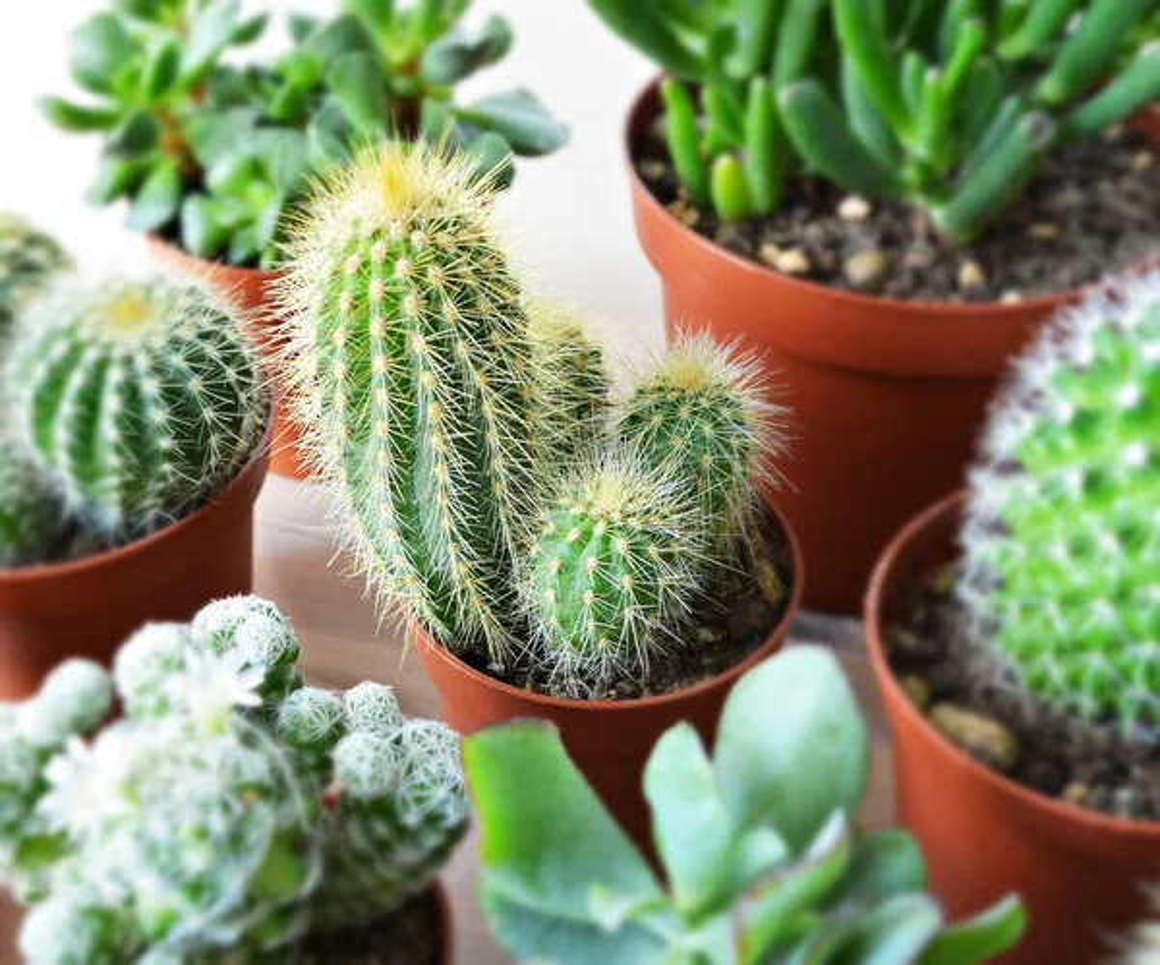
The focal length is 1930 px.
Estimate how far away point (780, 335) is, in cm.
35.3
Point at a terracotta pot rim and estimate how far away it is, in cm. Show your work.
Location: (644, 701)
Endpoints: (474, 681), (799, 608)
Size in the image = sqrt((799 - 474)**2 + (681 - 608)**2) = 333 px
Physical size ~ 5.6 cm
Distance from the camera = focal length * physical size / size in the image = 1930 * 5.6 / 333 = 32.5 cm
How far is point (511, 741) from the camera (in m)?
0.254
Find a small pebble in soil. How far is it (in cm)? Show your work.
Location: (977, 735)
Endpoints: (930, 708), (1017, 760)
Size in the image = sqrt((1017 - 930)**2 + (760 - 708)**2) = 101 px
Physical size ~ 1.5 cm
Distance from the camera = focal length * physical size / size in the image = 1930 * 1.5 / 101 = 28.7 cm
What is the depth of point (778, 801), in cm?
25.3
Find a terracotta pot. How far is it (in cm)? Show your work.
Location: (609, 720)
Endpoints: (455, 728), (780, 646)
Size in the image = sqrt((780 - 455)**2 + (728 - 646)**2) = 335 px
Physical size ~ 5.5 cm
Distance from the camera = focal length * physical size / size in the image = 1930 * 5.5 / 335 = 31.7 cm
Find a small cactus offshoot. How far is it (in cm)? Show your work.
Location: (613, 569)
Endpoints: (582, 679), (642, 465)
Size in the image = sqrt((642 - 582)**2 + (679 - 465)**2) = 222 px
Physical size ~ 3.5 cm
Distance from the camera = focal length * physical size / size in the image = 1930 * 3.5 / 222 = 30.4 cm
